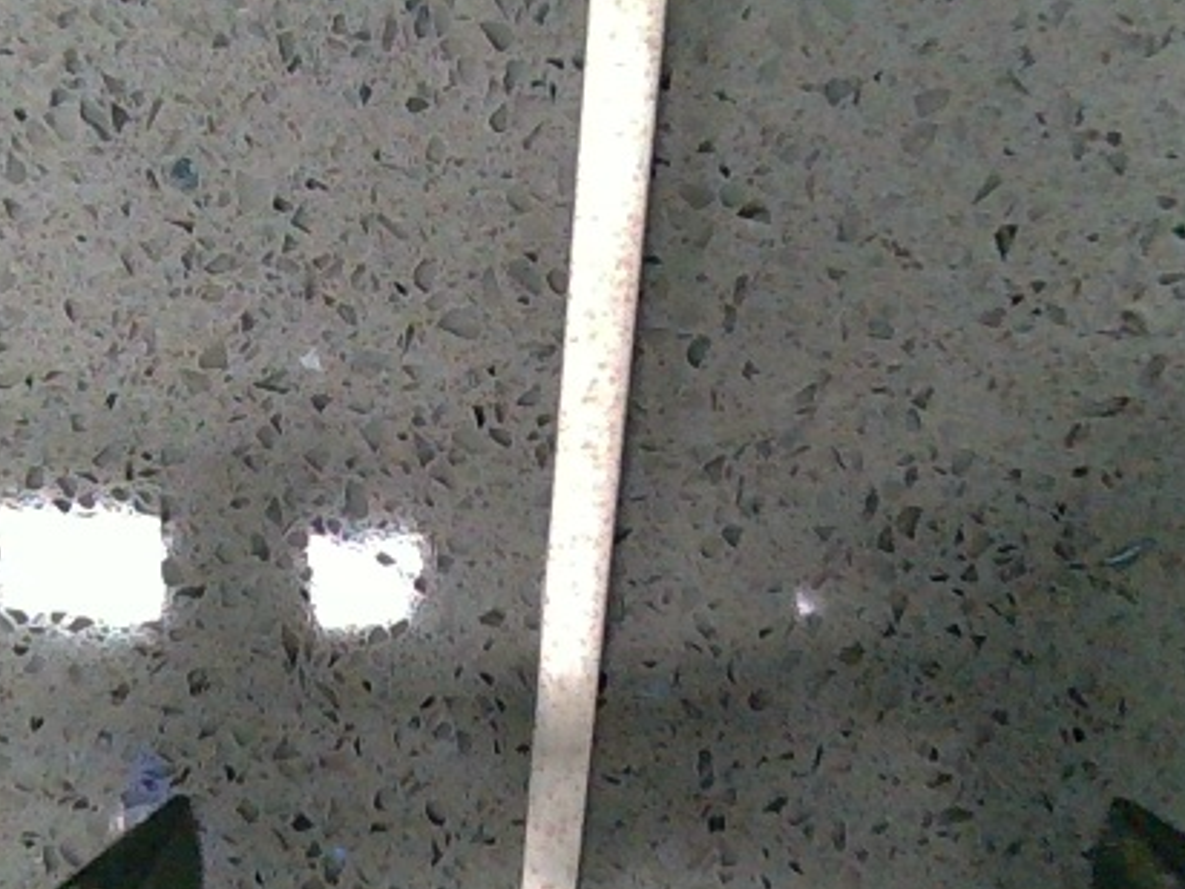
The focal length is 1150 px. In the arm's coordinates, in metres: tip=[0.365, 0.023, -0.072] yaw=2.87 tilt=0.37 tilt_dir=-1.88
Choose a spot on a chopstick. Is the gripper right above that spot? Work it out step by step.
Chopstick: pixel (588, 447)
Where the gripper would land: (596, 736)
Offset right in the picture ~ -0.002 m
Offset up in the picture ~ 0.032 m
Picture right, in the arm's axes = (cos(yaw), sin(yaw)) = (cos(2.87), sin(2.87)) = (-0.963, 0.268)
Picture up, in the arm's axes = (-sin(yaw), cos(yaw)) = (-0.268, -0.963)
Move = offset right * picture right + offset up * picture up = -0.002 * (-0.963, 0.268) + 0.032 * (-0.268, -0.963) = (-0.007, -0.031) m
Goal = tip + move = (0.365, 0.023) + (-0.007, -0.031) = (0.358, -0.008) m
Length of the move = sqrt((-0.007)**2 + (-0.031)**2) = 0.032 m
Lined up (within 0.02 m)? 0.032 >= 0.02, so no
